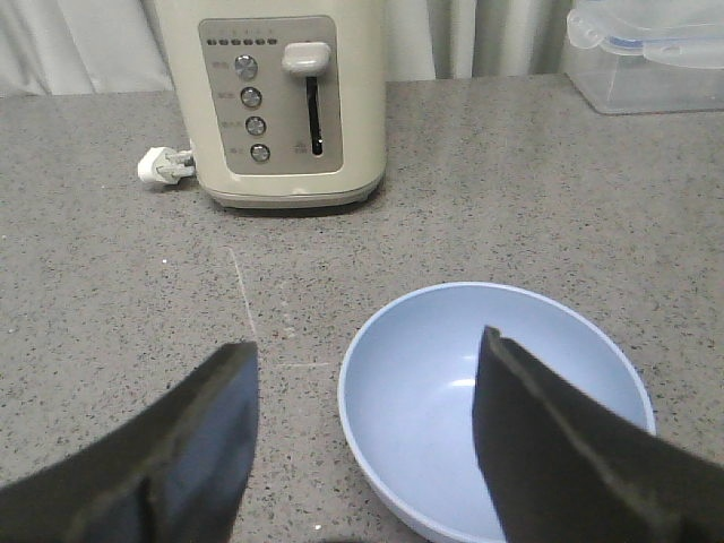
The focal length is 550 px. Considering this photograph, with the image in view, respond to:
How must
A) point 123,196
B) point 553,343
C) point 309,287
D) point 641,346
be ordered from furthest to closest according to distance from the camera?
point 123,196 > point 309,287 > point 641,346 > point 553,343

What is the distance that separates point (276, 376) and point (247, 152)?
160mm

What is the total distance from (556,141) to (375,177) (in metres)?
0.20

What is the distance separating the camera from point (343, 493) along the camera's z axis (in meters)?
0.27

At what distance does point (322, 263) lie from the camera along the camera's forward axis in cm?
39.4

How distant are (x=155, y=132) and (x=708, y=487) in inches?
22.02

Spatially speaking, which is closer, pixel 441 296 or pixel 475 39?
pixel 441 296

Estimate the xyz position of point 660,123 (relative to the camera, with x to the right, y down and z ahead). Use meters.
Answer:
(0.283, -0.117, 0.533)

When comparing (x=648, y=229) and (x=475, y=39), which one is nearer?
(x=648, y=229)

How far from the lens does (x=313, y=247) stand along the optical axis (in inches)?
16.09

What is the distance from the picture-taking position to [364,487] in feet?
0.89

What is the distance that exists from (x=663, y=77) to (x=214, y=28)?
16.16 inches

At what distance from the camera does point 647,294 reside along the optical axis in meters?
0.36

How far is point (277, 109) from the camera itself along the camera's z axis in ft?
1.21

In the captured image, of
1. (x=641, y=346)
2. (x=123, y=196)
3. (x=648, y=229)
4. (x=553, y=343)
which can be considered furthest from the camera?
(x=123, y=196)

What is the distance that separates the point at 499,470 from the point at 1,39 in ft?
2.24

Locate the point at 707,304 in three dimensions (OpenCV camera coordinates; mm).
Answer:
(218, 37, 354)

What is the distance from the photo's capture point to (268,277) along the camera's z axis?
0.39m

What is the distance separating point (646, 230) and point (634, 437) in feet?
1.24

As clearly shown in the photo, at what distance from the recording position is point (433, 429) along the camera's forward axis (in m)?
0.29

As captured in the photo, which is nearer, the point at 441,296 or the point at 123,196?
the point at 441,296

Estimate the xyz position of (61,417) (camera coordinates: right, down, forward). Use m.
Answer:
(-0.164, 0.093, 0.304)

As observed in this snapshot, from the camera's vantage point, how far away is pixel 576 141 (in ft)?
1.68
